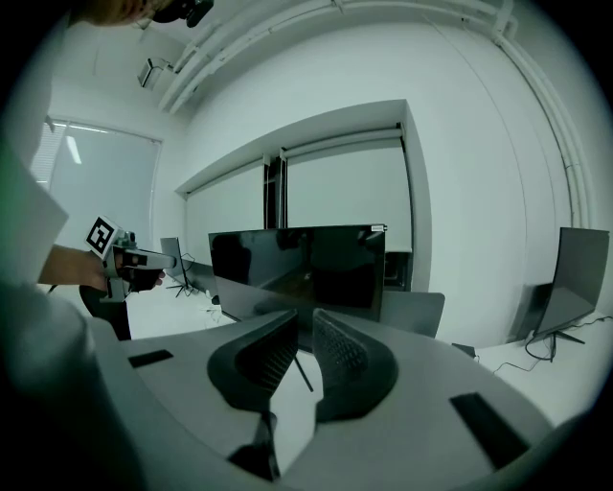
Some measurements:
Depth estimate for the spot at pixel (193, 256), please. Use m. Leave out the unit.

1.35

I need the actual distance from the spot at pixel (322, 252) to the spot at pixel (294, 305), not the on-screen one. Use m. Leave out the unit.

0.17

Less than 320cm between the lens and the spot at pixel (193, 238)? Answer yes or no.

Yes

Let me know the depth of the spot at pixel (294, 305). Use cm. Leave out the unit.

36

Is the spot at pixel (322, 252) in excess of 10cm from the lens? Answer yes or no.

Yes

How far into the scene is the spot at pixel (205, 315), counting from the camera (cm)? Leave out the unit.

68

